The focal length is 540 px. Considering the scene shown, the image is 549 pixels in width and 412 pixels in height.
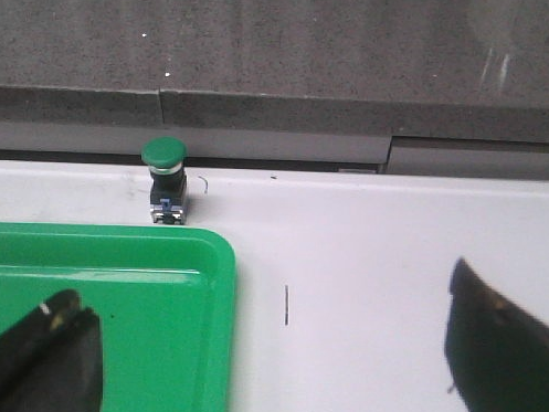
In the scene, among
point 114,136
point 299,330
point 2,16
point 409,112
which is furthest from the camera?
point 2,16

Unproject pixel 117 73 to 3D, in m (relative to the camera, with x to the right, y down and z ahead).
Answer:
(-0.152, -0.128, 0.517)

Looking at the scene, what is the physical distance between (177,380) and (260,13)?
0.42m

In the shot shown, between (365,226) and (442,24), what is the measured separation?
273 mm

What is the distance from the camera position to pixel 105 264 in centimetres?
45.9

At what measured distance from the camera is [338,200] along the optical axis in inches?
21.19

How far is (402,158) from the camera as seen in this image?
56.3cm

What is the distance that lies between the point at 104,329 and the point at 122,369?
38 millimetres

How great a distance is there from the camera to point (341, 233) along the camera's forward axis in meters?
0.51

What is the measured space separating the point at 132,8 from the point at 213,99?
208 mm

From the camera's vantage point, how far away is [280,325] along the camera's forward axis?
17.05 inches

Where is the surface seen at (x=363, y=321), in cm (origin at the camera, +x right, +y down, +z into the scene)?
(7.0, 9.1, 43.8)

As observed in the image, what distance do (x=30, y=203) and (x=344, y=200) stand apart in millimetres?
304

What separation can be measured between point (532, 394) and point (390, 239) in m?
0.42

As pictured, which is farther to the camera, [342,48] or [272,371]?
[342,48]

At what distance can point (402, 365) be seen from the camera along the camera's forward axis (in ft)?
1.36

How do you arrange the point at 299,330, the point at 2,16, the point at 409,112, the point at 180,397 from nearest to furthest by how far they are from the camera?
the point at 180,397, the point at 299,330, the point at 409,112, the point at 2,16

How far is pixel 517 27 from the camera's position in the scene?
62.4 cm

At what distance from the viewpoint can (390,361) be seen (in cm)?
41.5

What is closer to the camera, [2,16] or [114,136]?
[114,136]

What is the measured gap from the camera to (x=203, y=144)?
0.55 metres

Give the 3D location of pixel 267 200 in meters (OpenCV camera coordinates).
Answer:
(-0.007, -0.005, 0.535)

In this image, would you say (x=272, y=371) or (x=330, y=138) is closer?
(x=272, y=371)
